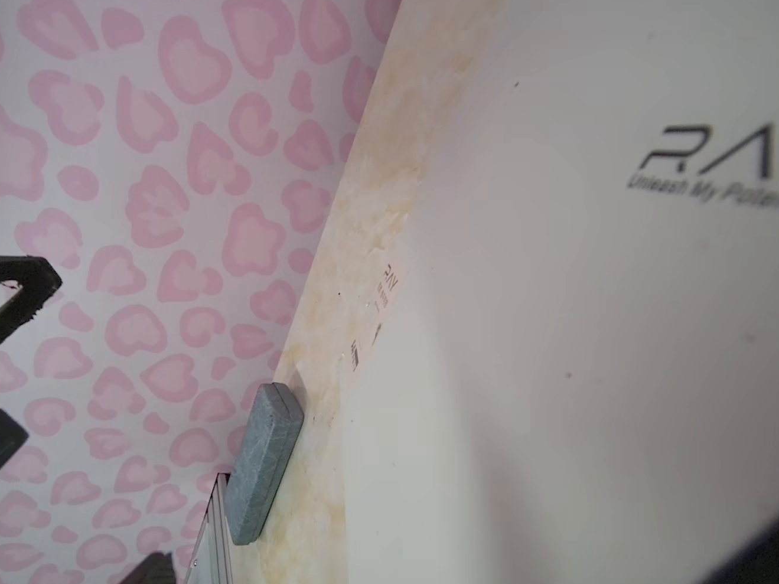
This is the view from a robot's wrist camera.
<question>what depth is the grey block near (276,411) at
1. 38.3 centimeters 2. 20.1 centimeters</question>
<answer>1. 38.3 centimeters</answer>
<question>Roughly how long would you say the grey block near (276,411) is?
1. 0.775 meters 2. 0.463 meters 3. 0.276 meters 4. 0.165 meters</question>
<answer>4. 0.165 meters</answer>
